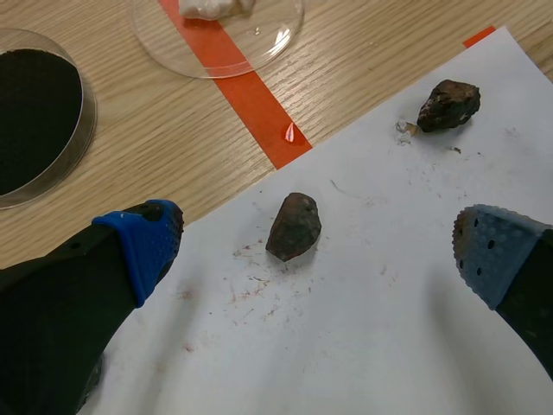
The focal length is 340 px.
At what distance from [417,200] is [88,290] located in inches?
5.14

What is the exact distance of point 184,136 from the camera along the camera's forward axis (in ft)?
0.529

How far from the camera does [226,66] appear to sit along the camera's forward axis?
0.559 feet

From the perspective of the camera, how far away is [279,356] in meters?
0.135

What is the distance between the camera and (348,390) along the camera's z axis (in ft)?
0.433

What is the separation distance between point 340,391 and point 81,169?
0.149 metres

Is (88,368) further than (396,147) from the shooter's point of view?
No

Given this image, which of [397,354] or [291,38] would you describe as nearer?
[397,354]

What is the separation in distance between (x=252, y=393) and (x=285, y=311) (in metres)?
0.034

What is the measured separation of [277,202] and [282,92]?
0.056 m

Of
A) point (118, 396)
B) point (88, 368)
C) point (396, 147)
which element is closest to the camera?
point (88, 368)

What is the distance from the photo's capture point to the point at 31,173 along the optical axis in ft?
0.504

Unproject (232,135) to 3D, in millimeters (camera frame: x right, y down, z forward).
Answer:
(-22, -37, 161)

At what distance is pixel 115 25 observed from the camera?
0.179 m

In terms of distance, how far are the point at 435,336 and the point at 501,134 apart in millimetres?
98

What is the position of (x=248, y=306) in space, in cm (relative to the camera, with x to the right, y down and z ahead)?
(-1.3, 3.8, 14.0)

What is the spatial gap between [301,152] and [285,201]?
3.3 cm

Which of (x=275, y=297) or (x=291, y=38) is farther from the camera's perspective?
(x=291, y=38)

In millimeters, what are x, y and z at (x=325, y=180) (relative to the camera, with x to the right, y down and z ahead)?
(21, -15, 154)

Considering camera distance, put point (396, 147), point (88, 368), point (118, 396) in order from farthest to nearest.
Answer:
point (396, 147)
point (118, 396)
point (88, 368)

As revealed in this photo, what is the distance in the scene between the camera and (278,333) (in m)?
0.138

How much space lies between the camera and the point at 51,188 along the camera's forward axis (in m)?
0.156

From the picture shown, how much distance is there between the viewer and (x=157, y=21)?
7.03 inches
